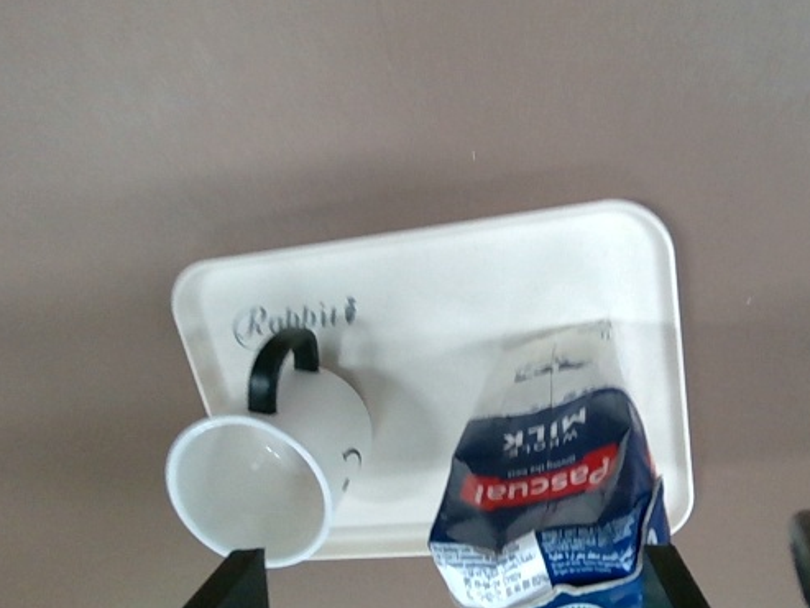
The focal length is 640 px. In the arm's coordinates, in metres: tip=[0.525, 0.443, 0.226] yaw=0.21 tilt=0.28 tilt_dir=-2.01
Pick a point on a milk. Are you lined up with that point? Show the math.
Milk: pixel (546, 538)
Where the gripper would land: (539, 303)
Gap right in the image ≈ 0.021 m
Gap up in the image ≈ -0.010 m
Image right, in the arm's axes = (cos(yaw), sin(yaw)) = (cos(0.21), sin(0.21)) = (0.978, 0.208)
Image up, in the arm's axes = (-sin(yaw), cos(yaw)) = (-0.208, 0.978)
Move = gap right × image right + gap up × image up = 0.021 × (0.978, 0.208) + (-0.010) × (-0.208, 0.978) = (0.023, -0.005) m
Target = tip + move = (0.525, 0.443) + (0.023, -0.005) = (0.548, 0.438) m
Distance to move = √(0.023² + (-0.005)²) = 0.024 m
Lined up (within 0.02 m)? 0.024 ≥ 0.02, so no
